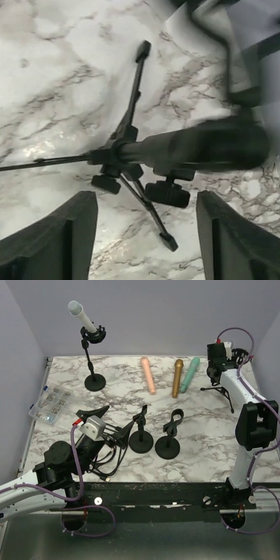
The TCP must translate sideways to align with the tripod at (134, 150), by 0.4 inches to the left.
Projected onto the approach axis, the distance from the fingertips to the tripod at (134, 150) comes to 2.2 inches.
